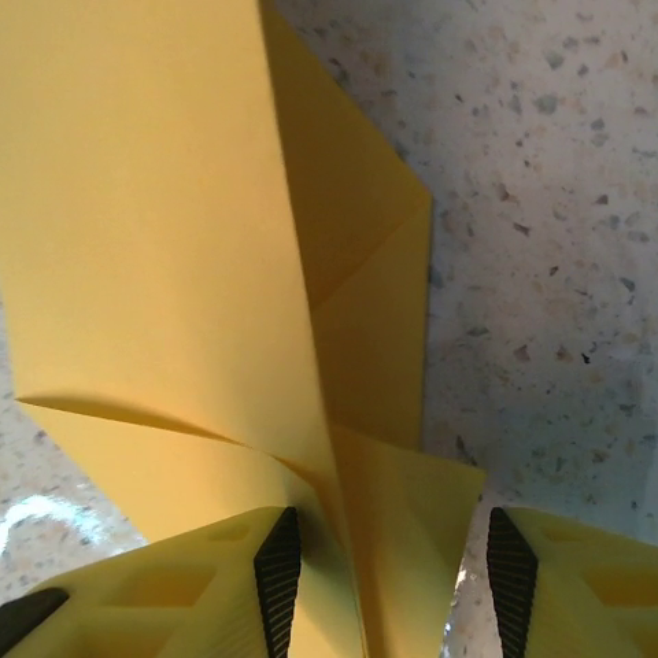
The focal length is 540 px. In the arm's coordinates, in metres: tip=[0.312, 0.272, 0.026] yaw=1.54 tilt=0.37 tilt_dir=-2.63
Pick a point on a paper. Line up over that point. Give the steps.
Paper: at (384, 522)
Going straight down, the gripper lands at: (393, 533)
Error right in the image ≈ -0.001 m
Error up in the image ≈ 0.004 m
Image right, in the arm's axes = (cos(yaw), sin(yaw)) = (cos(1.54), sin(1.54)) = (0.031, 1.000)
Image up, in the arm's axes = (-sin(yaw), cos(yaw)) = (-1.000, 0.031)
Move = error right × image right + error up × image up = -0.001 × (0.031, 1.000) + 0.004 × (-1.000, 0.031) = (-0.004, -0.001) m
Target = tip + move = (0.312, 0.272) + (-0.004, -0.001) = (0.308, 0.271) m
Distance to move = √((-0.004)² + (-0.001)²) = 0.004 m
Lined up to begin with (within 0.02 m)? 0.004 < 0.02, so yes
